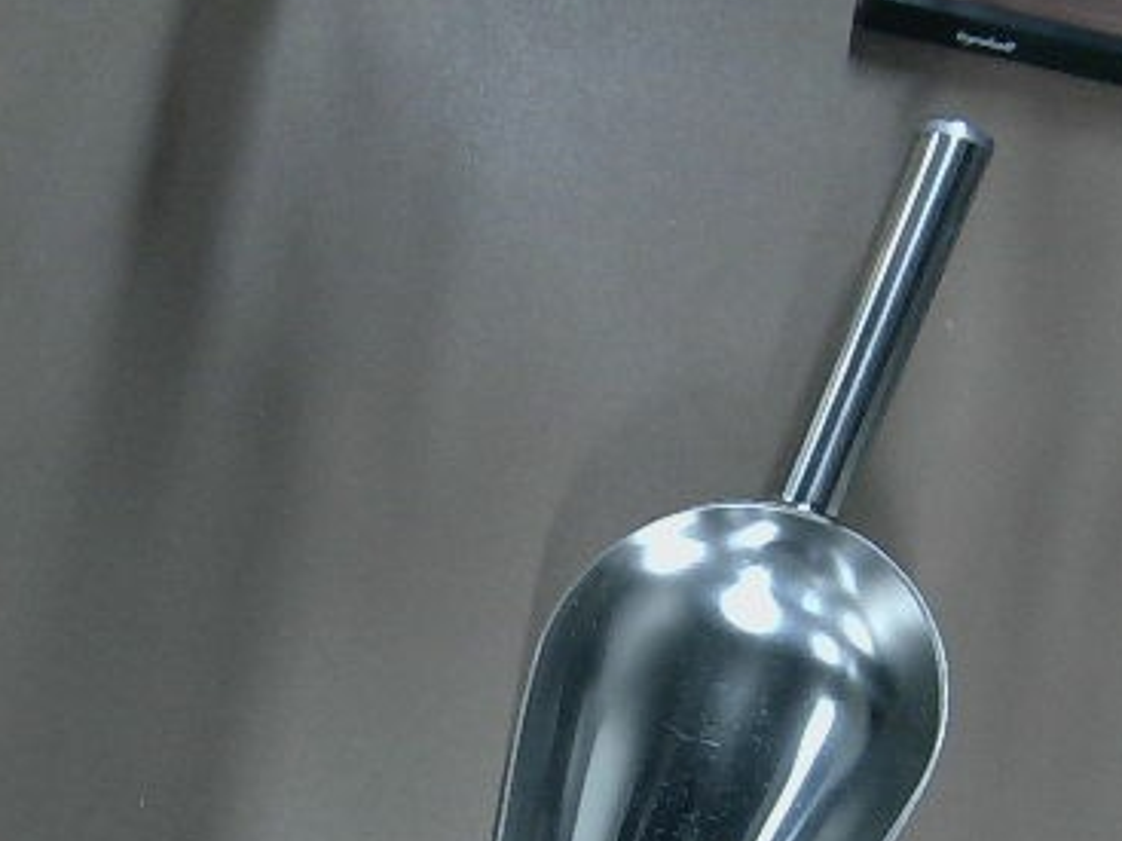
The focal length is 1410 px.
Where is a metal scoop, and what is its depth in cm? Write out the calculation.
Location: (732, 714)
Opposite edges: (660, 520), (947, 695)
Size in pixels = sqrt((947 - 660)^2 + (695 - 520)^2) = 336 px
Physical size: about 7.9 cm
Distance from the camera = focal length * physical size / size in pixels = 1410 * 7.9 / 336 = 33.2 cm
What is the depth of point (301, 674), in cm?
37.1
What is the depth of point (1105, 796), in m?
0.374
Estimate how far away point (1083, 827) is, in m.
0.373
